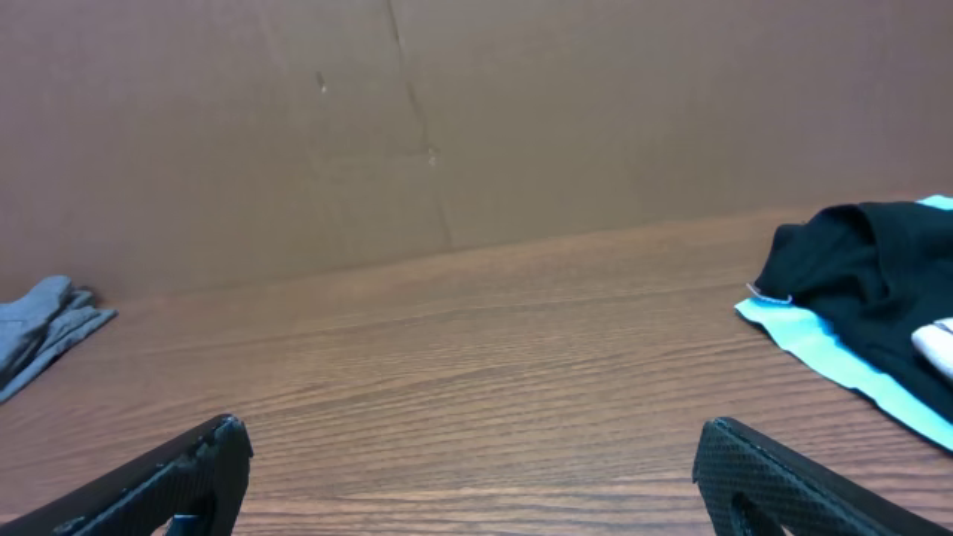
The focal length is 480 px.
From the wrist camera, does the black garment at (864, 276) show up left or right of the gripper? Reply in plain English.
With the gripper as reference, the black garment at (864, 276) sits to the right.
Is the black garment at (864, 276) beyond where the jaws end up after a 510 mm advance along their pointing direction? Yes or no?
No
